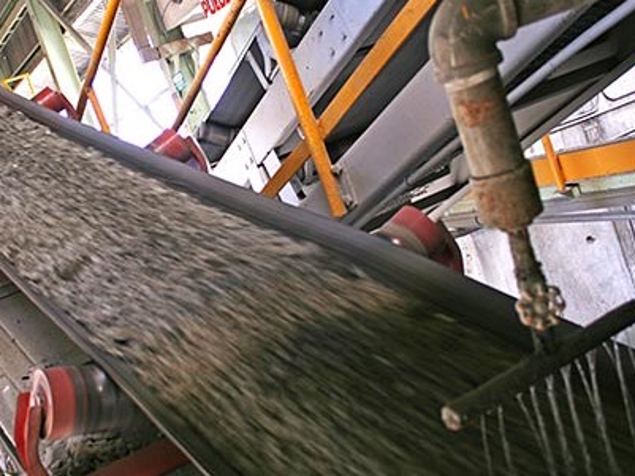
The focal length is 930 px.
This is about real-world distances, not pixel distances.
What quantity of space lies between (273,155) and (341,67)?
811mm

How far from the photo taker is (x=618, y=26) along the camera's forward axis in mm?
2926

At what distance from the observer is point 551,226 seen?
5.97 meters

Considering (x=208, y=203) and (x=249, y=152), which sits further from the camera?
(x=249, y=152)

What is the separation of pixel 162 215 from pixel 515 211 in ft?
5.03

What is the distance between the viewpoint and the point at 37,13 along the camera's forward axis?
36.2ft

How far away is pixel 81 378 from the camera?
1743 millimetres

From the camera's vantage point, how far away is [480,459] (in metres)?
1.43

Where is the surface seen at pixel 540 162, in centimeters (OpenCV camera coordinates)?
(133, -46, 572)

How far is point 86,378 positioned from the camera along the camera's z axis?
1.76m

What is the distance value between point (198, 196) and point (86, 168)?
54cm

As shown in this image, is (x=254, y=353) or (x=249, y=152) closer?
(x=254, y=353)

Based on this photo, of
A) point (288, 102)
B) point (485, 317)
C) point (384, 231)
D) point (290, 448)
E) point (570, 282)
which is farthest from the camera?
point (570, 282)

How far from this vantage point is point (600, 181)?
5.47m

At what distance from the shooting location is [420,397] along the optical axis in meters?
1.57

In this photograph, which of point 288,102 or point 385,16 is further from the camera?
point 288,102

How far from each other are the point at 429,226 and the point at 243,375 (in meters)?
0.69

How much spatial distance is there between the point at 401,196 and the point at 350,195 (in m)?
0.56

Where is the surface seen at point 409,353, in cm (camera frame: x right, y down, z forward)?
(16, 21, 169)

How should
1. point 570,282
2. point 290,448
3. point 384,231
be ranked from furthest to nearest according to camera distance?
1. point 570,282
2. point 384,231
3. point 290,448

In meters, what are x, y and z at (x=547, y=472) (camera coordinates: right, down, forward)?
(0.33, 0.33, 1.37)

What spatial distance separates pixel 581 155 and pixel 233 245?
3.75 metres

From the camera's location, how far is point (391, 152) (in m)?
2.96
